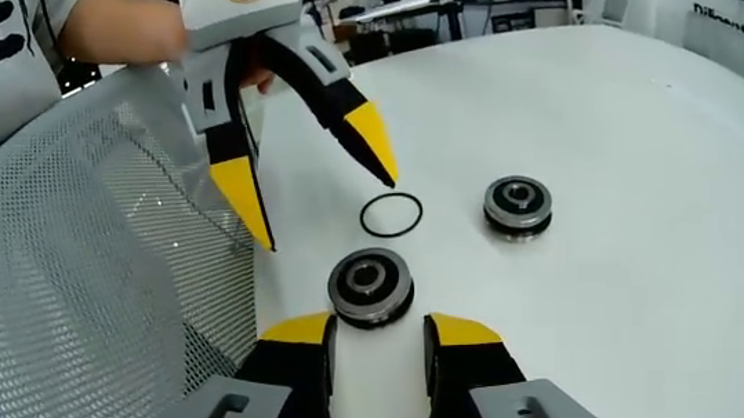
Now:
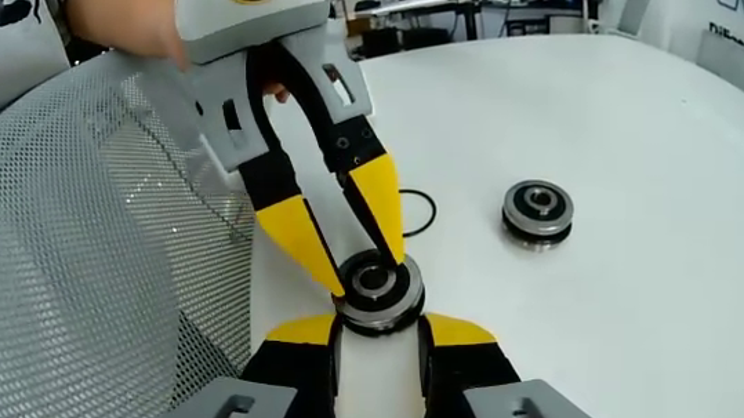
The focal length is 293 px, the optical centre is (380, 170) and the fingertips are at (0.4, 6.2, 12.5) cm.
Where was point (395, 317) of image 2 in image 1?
[387, 309]
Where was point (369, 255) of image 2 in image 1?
[360, 254]
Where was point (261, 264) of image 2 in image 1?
[260, 269]
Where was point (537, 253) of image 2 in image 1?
[520, 245]
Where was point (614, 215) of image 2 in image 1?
[595, 205]
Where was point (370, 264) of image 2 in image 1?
[362, 262]
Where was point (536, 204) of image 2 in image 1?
[514, 199]
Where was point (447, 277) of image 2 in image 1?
[435, 273]
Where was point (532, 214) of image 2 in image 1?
[511, 209]
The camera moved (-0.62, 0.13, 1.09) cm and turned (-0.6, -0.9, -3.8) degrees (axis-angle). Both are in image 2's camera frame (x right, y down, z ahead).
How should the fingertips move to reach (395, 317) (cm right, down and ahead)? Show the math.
Match in image 1: (387, 309)
Lens distortion: too large to triangulate
Depth ~ 11.0 cm
Right of the camera ~ 0.6 cm
Down from the camera ~ 6.1 cm
From the fingertips = (right, down, depth) - fingertips = (0.6, 6.1, 11.0) - (0.4, 6.2, 12.5) = (0.2, -0.1, -1.5) cm
Would closing now pinch that exact spot? yes
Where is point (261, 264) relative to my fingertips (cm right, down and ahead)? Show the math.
Match in image 1: (260, 269)
Lens distortion: too large to triangulate
Depth ~ 16.6 cm
Right of the camera ~ -7.4 cm
Down from the camera ~ 5.9 cm
From the fingertips = (right, down, depth) - fingertips = (-7.4, 5.9, 16.6) - (0.4, 6.2, 12.5) = (-7.8, -0.3, 4.1) cm
Would closing now pinch that exact spot? no
